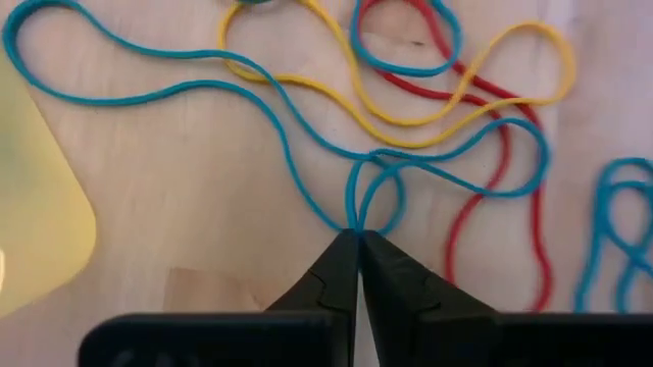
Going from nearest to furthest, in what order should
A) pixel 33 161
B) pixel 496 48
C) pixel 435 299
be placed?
1. pixel 435 299
2. pixel 33 161
3. pixel 496 48

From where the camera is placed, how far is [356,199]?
117 mm

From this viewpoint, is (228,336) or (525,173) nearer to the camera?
(228,336)

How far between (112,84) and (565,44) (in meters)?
0.167

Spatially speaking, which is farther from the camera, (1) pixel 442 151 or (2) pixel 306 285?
(1) pixel 442 151

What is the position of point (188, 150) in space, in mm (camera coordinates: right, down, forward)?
(-48, -12, 112)

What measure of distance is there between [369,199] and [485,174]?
1.75 inches

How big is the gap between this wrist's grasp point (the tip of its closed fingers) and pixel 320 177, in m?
0.027

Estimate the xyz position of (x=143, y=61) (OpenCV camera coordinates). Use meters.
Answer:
(-0.063, -0.043, 0.111)

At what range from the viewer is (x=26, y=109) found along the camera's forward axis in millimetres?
105

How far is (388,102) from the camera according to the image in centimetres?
11.9

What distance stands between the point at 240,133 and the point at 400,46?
0.066m

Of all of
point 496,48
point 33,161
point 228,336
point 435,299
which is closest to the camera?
point 228,336

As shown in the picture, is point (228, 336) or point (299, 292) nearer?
point (228, 336)

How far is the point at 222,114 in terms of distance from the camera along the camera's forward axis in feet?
0.372

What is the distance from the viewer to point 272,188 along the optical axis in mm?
114

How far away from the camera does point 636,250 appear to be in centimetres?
12.6

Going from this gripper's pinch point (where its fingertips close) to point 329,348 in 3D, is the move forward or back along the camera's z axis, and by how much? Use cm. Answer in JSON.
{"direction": "back", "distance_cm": 7.4}

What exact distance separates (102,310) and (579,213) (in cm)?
17.3

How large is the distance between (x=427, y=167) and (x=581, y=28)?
8.5 centimetres

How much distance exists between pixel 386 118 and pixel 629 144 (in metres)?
0.098

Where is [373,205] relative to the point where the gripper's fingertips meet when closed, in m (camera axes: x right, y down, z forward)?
(0.006, -0.012, 0.008)

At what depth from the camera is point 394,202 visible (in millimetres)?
118

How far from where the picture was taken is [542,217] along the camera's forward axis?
12.3 cm

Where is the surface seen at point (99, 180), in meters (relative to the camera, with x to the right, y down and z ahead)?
(-0.076, -0.002, 0.109)

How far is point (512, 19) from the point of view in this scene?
0.125 m

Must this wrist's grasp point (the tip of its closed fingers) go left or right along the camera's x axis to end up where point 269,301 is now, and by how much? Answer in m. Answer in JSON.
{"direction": "left", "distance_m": 0.030}
